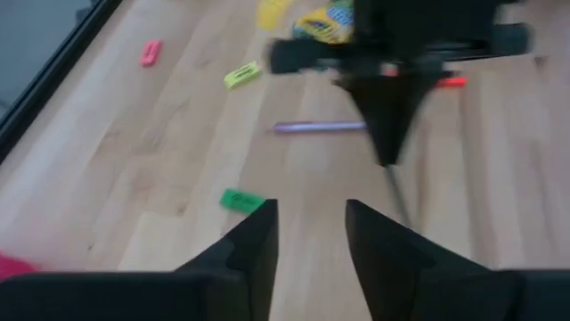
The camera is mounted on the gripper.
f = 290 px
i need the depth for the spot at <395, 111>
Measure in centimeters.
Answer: Approximately 21.2 centimetres.
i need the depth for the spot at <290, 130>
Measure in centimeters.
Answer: Approximately 33.8 centimetres.
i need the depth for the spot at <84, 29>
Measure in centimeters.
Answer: Approximately 43.6 centimetres.
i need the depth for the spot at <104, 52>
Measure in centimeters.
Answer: Approximately 43.4 centimetres.
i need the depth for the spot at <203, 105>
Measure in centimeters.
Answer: Approximately 36.9 centimetres.
